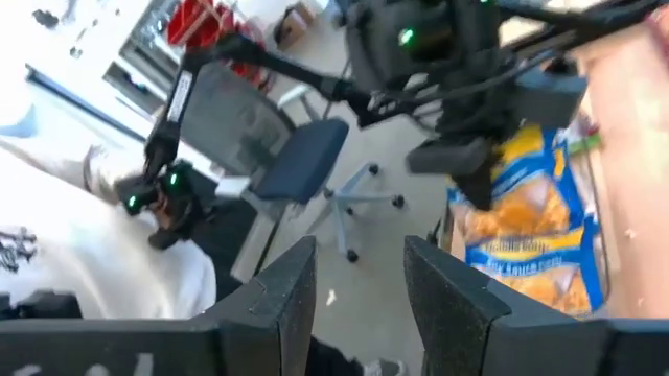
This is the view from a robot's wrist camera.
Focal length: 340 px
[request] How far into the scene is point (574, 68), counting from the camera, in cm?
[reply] 26 cm
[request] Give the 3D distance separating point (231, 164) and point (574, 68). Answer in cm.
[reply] 175 cm
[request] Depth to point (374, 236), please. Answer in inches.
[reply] 74 in
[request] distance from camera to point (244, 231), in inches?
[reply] 107 in
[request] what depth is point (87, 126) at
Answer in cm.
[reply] 212 cm
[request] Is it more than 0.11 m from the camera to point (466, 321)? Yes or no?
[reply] no
